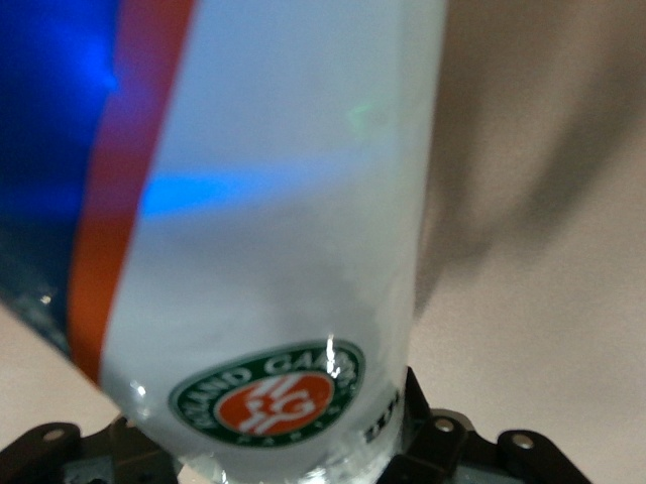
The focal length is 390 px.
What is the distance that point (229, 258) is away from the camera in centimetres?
6.0

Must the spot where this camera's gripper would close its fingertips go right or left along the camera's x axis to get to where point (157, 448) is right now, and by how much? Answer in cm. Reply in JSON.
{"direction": "left", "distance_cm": 2.8}

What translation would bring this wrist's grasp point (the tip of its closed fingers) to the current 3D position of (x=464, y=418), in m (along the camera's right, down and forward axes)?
(0.052, -0.010, -0.048)

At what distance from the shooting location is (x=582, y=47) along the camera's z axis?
0.084 metres

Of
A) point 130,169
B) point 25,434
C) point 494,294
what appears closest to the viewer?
point 130,169

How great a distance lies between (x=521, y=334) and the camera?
16.2 cm

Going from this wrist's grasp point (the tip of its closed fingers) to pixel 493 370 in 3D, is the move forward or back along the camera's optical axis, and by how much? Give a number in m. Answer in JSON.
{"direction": "forward", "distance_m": 0.021}

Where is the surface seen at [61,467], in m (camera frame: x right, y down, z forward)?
(-0.067, 0.056, 0.098)

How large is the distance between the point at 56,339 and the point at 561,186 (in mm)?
231

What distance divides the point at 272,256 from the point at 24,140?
0.044 meters

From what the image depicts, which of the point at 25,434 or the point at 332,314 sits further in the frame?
the point at 25,434

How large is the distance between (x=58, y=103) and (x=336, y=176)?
0.047 m

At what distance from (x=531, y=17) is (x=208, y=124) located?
0.070 metres

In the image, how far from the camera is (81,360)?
6.4 centimetres

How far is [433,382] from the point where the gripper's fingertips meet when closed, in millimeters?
74

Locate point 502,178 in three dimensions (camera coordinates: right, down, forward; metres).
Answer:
(0.049, -0.019, 0.109)

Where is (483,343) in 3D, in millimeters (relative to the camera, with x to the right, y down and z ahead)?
(69, 42, 169)

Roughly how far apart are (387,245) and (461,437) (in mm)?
57

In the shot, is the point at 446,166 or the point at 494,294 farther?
the point at 494,294

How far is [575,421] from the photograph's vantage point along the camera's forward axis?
0.726ft

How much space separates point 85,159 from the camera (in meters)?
0.062

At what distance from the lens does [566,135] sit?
0.322 ft

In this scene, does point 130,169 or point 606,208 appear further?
point 606,208

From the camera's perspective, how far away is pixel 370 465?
100 millimetres

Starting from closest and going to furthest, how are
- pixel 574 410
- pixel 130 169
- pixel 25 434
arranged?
pixel 130 169 → pixel 25 434 → pixel 574 410

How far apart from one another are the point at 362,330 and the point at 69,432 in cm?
8.7

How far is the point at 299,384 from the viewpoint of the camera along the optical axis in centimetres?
6.6
